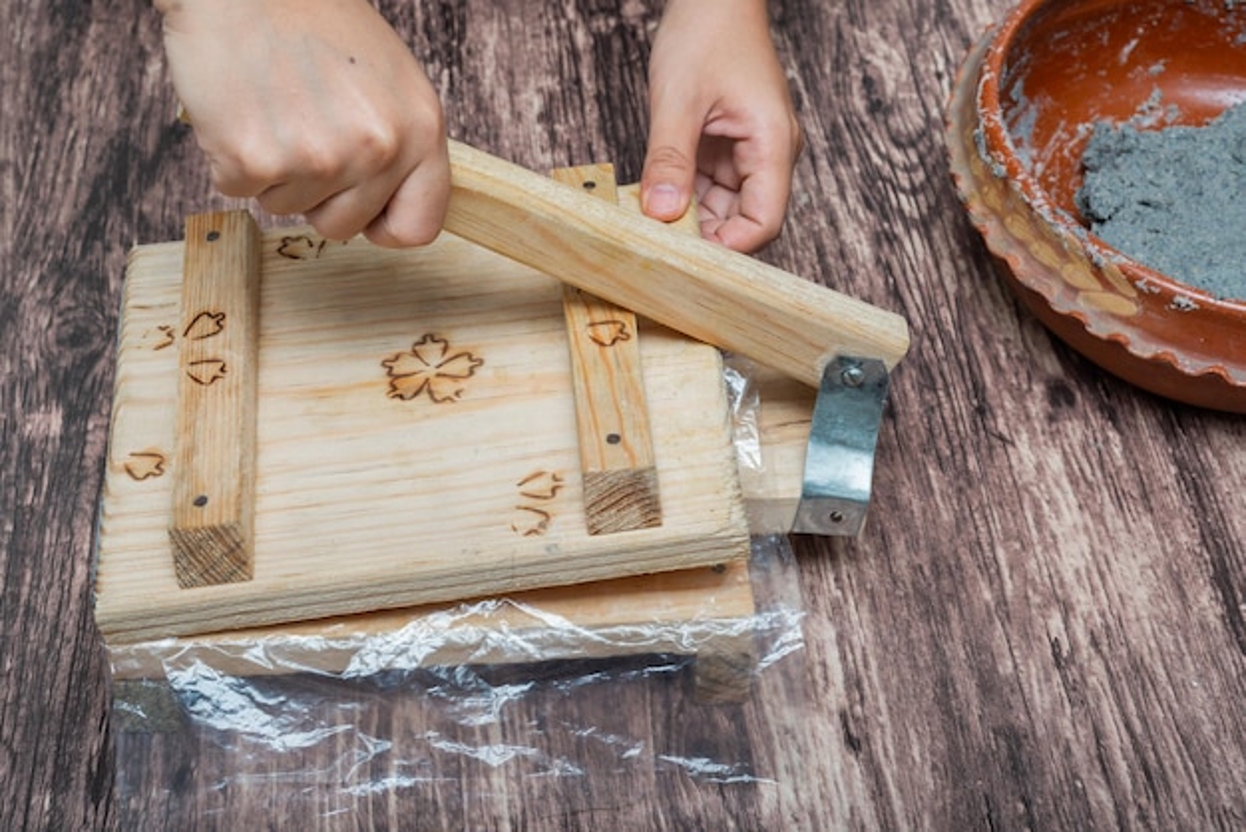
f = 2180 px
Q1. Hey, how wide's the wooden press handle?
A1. 1 inch

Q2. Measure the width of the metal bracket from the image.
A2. 1 inch

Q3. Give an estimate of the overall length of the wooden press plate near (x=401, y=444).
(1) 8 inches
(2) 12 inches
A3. (1) 8 inches

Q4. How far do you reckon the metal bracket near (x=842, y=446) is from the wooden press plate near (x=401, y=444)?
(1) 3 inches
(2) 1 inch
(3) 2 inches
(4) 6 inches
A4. (4) 6 inches

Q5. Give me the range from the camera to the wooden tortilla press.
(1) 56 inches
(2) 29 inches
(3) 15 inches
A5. (2) 29 inches

